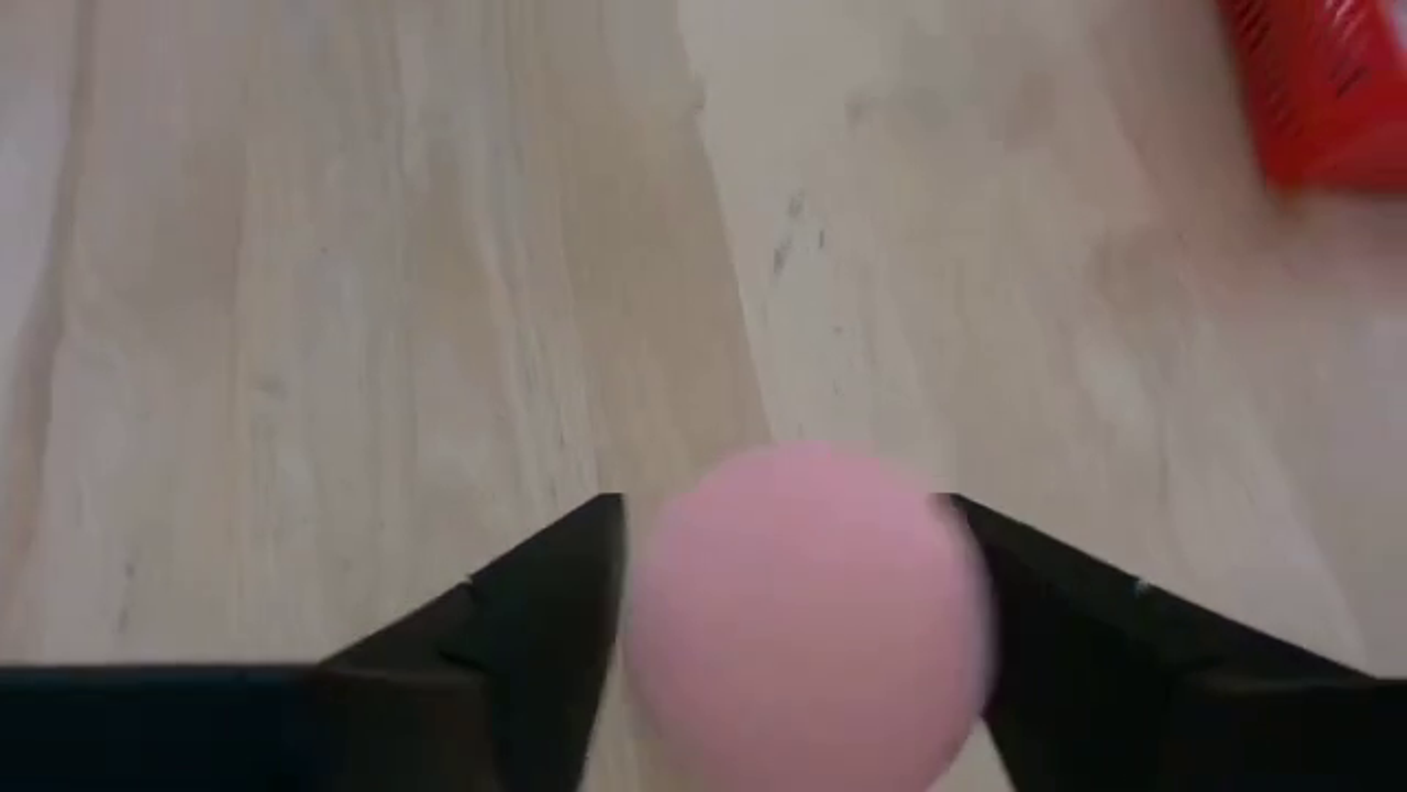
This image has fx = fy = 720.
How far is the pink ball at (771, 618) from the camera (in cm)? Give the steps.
Physical size: about 4.4 cm
Opposite edges: (627, 618), (988, 618)
Apparent size = 988 - 627 = 361 px
Depth = focal length * physical size / apparent size = 720 * 4.4 / 361 = 8.8 cm
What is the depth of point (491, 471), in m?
0.19
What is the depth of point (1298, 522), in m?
0.19
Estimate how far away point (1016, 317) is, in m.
0.21
